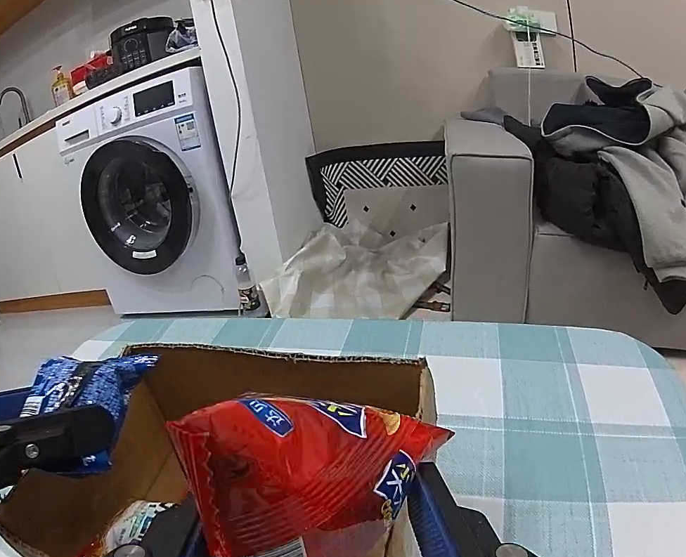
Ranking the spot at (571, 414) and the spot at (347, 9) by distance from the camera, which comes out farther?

spot at (347, 9)

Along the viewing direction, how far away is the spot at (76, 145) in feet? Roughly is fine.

4

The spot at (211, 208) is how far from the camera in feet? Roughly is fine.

4

